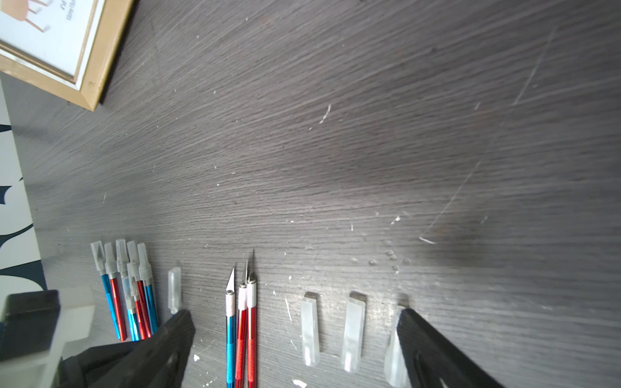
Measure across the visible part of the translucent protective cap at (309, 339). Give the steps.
Real size ≈ 5.2 cm
Edges: (308, 297), (311, 366)
Size in the image = √((311 − 308)² + (366 − 297)²) = 69 px
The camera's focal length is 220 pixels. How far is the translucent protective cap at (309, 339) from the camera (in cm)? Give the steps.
Depth = focal length × real size / size in the image = 220 × 5.2 / 69 = 16.6 cm
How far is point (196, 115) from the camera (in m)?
0.196
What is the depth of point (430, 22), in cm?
10.5
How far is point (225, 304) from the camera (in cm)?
20.2
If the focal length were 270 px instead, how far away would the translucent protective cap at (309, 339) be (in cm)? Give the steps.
Depth = focal length × real size / size in the image = 270 × 5.2 / 69 = 20.3 cm
